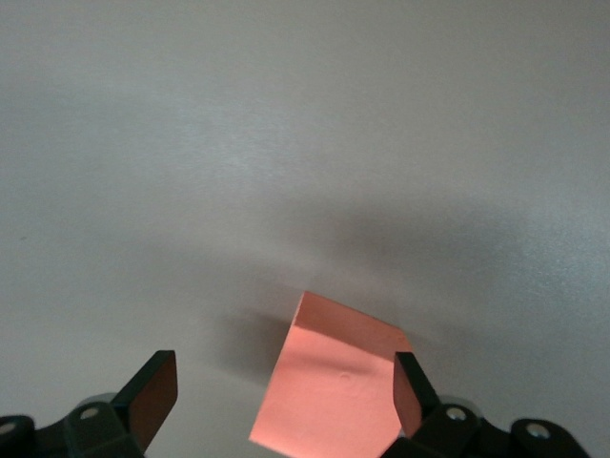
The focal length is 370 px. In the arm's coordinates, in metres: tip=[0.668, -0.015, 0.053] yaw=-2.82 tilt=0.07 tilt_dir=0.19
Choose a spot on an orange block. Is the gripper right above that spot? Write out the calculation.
Orange block: pixel (327, 407)
Going straight down, the gripper lands at: (284, 372)
Offset right in the image ≈ 0.019 m
Offset up in the image ≈ -0.017 m
Image right, in the arm's axes = (cos(yaw), sin(yaw)) = (cos(-2.82), sin(-2.82)) = (-0.949, -0.316)
Image up, in the arm's axes = (-sin(yaw), cos(yaw)) = (0.316, -0.949)
Move = offset right × image right + offset up × image up = 0.019 × (-0.949, -0.316) + (-0.017) × (0.316, -0.949) = (-0.023, 0.010) m
Target = tip + move = (0.668, -0.015) + (-0.023, 0.010) = (0.645, -0.005) m
Length of the move = √((-0.023)² + 0.010²) = 0.025 m
Lined up (within 0.02 m)? 0.025 ≥ 0.02, so no
